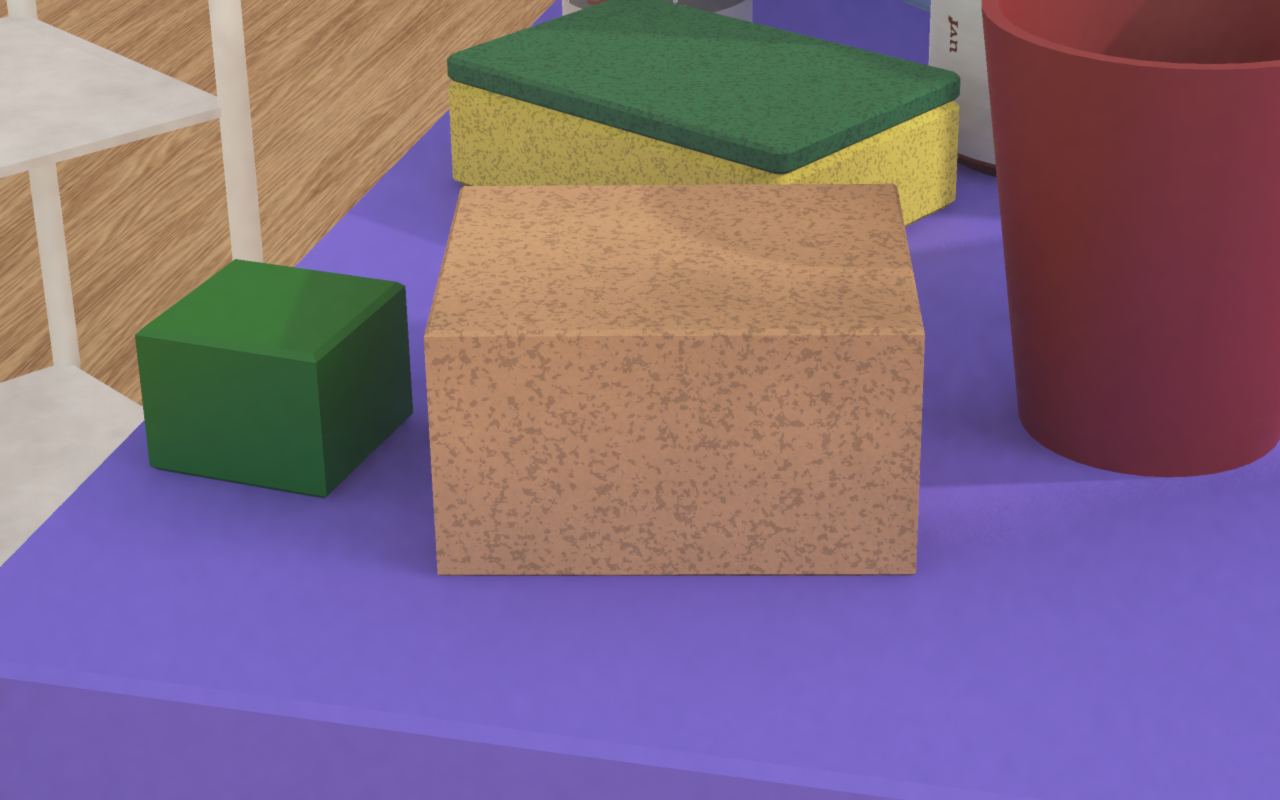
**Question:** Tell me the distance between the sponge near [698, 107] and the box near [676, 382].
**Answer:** approximately 15.3 centimeters

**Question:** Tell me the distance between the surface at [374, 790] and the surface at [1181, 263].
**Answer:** approximately 16.8 centimeters

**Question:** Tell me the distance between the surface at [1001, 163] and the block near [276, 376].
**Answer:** approximately 13.9 centimeters

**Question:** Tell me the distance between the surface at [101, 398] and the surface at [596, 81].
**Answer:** approximately 136.1 centimeters

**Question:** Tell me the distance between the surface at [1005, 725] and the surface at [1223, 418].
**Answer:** approximately 9.7 centimeters

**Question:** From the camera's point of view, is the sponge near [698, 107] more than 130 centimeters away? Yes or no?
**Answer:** no

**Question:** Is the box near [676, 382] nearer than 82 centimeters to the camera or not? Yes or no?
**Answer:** yes

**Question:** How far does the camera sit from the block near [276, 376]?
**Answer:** approximately 45.8 centimeters

